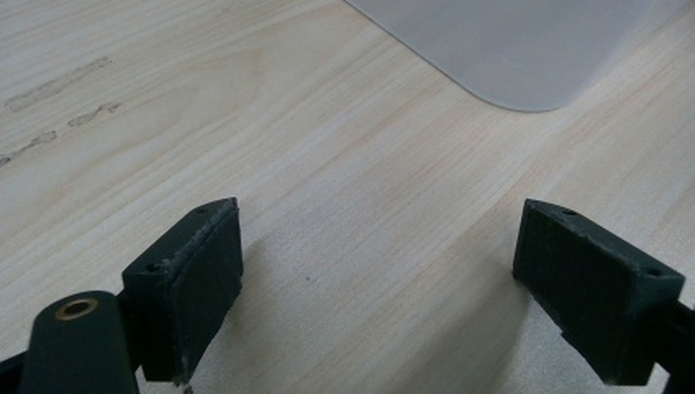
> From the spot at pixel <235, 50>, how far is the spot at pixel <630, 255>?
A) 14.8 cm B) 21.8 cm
A
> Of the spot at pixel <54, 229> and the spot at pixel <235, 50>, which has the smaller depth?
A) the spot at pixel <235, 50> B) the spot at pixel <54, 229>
B
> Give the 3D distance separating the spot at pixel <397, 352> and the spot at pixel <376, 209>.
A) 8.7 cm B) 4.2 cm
B
